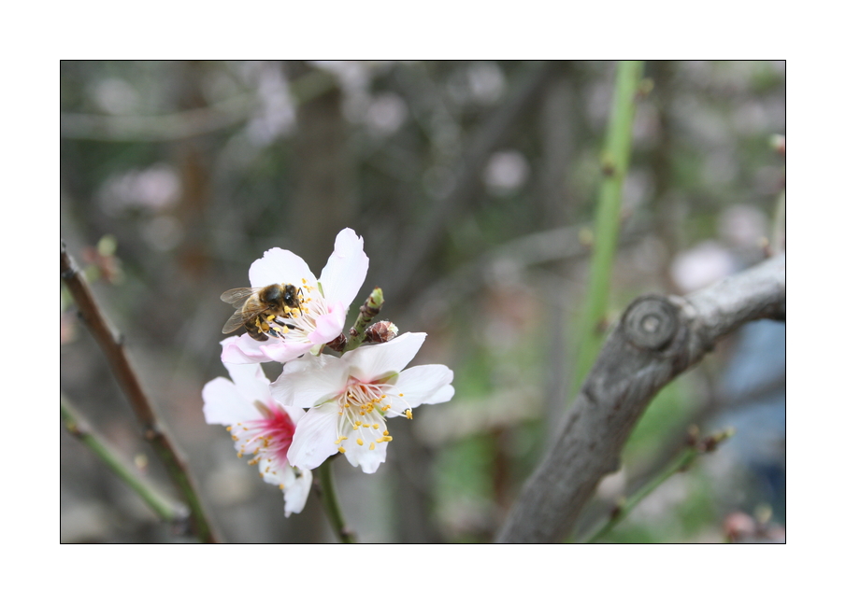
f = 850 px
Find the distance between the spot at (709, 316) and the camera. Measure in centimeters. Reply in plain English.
Around 20.8 cm.
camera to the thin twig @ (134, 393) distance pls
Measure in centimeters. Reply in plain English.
Around 22.7 cm.
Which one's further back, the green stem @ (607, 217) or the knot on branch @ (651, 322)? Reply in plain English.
The green stem lies farther out.
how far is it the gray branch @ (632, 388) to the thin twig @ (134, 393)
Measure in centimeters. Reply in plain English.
approx 13.0 cm
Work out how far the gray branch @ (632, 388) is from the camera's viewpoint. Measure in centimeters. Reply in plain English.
The camera is 20.8 cm from the gray branch @ (632, 388).
